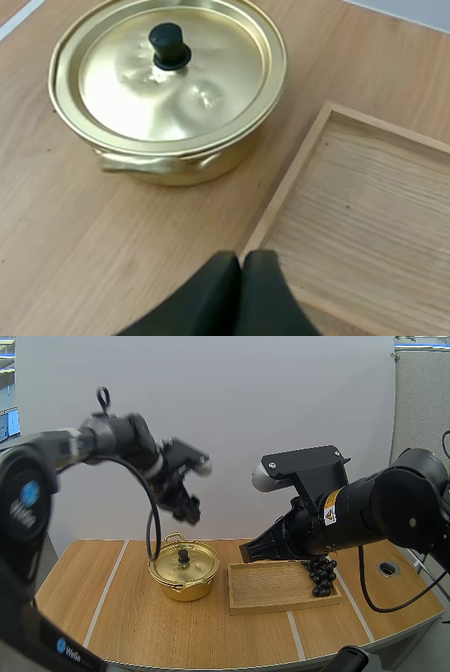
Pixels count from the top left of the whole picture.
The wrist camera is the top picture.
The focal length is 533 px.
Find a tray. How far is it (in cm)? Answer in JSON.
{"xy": [409, 234], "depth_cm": 38.4}
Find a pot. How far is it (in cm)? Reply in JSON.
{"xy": [167, 132], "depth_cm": 35.1}
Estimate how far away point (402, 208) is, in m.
0.396
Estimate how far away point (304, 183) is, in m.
0.406
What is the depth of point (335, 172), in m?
0.413
